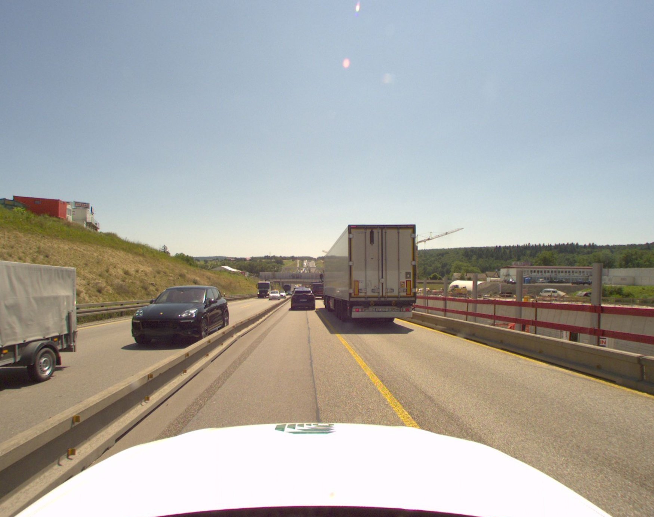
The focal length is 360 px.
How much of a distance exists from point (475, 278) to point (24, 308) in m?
24.1

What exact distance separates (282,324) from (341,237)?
4655 mm

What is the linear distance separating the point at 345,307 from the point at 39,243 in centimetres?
2586

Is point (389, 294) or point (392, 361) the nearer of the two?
point (392, 361)

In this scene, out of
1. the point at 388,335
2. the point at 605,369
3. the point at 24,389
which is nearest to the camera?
the point at 24,389

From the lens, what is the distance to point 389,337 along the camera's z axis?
1116 centimetres

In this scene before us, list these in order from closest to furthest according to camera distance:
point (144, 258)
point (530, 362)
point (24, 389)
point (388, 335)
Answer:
point (24, 389) → point (530, 362) → point (388, 335) → point (144, 258)

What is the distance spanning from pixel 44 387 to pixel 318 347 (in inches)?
232

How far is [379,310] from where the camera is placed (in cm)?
1382

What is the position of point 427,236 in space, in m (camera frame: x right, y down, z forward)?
(3.70, -0.77, 13.90)

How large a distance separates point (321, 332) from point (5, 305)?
350 inches

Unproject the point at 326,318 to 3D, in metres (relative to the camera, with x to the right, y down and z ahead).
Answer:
(-0.05, 3.09, 18.80)

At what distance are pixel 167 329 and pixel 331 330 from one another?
5.74 meters

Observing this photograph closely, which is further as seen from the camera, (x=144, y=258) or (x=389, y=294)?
(x=144, y=258)

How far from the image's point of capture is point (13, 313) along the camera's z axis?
5311mm

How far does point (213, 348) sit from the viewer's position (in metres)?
7.84

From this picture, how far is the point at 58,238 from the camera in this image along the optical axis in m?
31.5

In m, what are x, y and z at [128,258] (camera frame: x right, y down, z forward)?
(-23.91, 0.04, 42.05)

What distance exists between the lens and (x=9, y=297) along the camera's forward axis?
208 inches

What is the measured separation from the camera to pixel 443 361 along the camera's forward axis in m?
7.48

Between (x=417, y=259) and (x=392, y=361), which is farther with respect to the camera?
(x=417, y=259)

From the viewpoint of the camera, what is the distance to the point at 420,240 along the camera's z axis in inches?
552

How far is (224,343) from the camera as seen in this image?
877cm
